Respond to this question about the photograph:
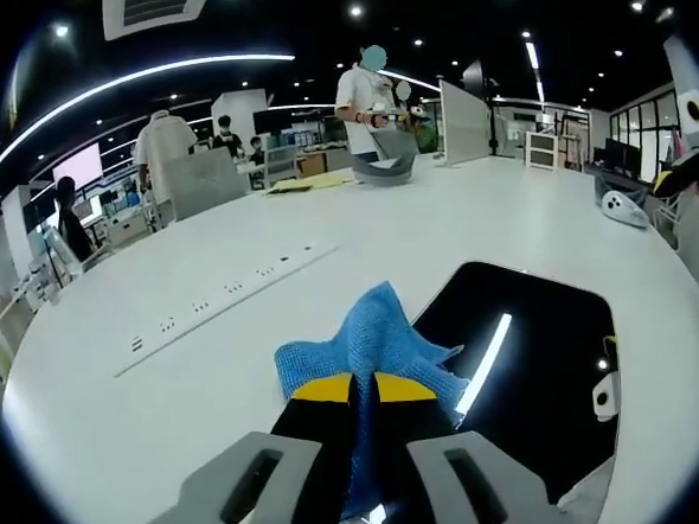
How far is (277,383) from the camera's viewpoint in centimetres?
13.7

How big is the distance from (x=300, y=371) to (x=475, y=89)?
2.095m

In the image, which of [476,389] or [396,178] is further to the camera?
[396,178]

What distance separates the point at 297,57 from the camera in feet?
11.816

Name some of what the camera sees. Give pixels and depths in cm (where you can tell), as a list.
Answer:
- white table [201, 377]: 14.1 cm
- blue cleaning cloth [371, 344]: 12.8 cm
- dark mirror [539, 359]
- long power strip [219, 295]: 23.6 cm

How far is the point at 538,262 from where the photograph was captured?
21.3 cm

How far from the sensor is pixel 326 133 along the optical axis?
5.433 m

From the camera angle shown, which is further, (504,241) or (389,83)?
(389,83)

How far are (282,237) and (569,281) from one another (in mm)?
370

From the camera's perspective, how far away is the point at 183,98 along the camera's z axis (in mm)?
3722

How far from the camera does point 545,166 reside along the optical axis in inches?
35.45

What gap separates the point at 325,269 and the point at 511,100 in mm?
6632

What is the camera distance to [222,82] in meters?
3.824

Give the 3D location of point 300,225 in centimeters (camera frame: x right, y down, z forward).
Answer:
(-8.0, -5.9, 39.8)

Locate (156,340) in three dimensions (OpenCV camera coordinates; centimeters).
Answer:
(-18.3, 7.4, 17.6)

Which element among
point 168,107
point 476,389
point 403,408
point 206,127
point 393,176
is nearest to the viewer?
point 403,408

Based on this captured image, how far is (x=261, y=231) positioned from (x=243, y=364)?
0.291 meters

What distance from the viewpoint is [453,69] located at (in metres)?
4.058
